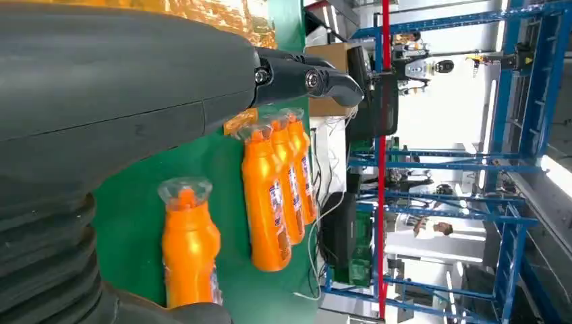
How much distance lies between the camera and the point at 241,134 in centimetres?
51.9

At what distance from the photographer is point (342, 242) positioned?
1063 mm

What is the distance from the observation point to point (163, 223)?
37.5 centimetres

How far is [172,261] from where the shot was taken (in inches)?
13.25

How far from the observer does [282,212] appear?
56.5cm

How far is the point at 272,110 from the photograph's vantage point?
65.2 centimetres

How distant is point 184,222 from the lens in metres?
0.338
